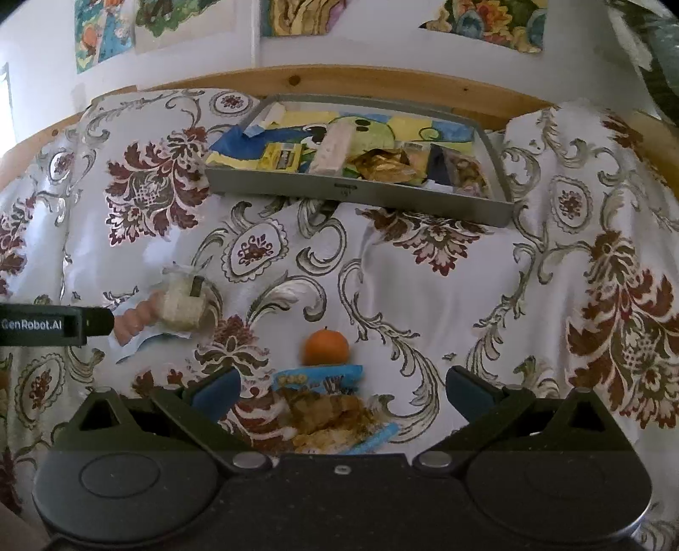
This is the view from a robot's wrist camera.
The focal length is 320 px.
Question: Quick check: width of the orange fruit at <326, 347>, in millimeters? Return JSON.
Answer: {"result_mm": 38}

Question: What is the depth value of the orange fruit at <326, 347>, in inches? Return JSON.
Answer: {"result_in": 9.8}

